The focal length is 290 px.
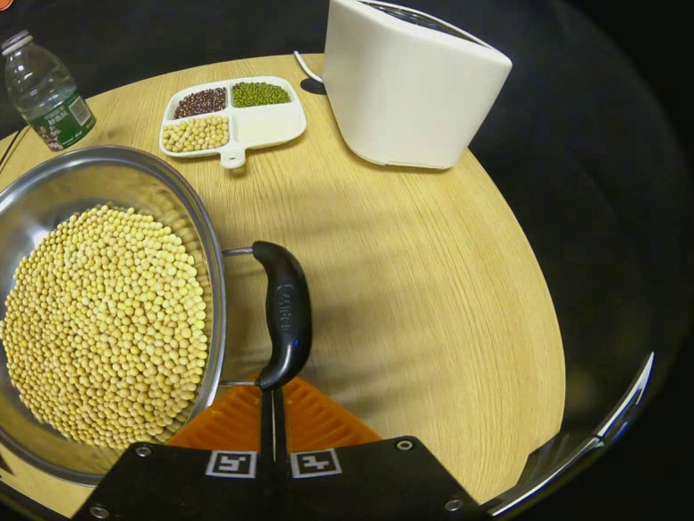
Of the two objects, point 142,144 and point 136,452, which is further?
point 142,144

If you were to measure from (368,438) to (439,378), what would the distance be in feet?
0.420

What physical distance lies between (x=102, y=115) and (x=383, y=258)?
0.450 meters

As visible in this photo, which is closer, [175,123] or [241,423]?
[241,423]

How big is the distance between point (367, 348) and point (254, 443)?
125 millimetres

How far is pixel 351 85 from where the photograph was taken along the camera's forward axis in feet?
0.694

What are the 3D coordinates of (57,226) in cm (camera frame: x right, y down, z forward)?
(-26.0, -4.2, 17.2)

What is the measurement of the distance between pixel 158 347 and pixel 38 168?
21.2cm

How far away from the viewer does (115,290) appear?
0.549 ft

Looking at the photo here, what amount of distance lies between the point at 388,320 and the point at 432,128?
169 millimetres

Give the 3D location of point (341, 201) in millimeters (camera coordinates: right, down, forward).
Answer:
(-3, -55, 242)

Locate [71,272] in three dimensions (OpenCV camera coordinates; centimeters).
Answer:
(-21.9, 0.9, 16.2)

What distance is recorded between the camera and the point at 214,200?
0.224 metres

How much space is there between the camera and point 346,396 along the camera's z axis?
6.94 inches

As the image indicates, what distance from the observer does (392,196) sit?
254 millimetres

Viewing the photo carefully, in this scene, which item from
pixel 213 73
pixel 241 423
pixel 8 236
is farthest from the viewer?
pixel 213 73

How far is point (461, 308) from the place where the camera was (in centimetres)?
22.0

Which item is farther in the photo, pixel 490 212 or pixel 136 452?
pixel 490 212

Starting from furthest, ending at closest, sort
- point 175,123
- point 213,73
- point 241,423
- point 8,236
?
point 213,73
point 175,123
point 8,236
point 241,423

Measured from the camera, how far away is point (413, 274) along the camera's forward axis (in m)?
0.224

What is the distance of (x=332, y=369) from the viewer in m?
0.183

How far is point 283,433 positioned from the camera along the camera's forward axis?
0.268 feet

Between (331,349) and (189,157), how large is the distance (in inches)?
9.23
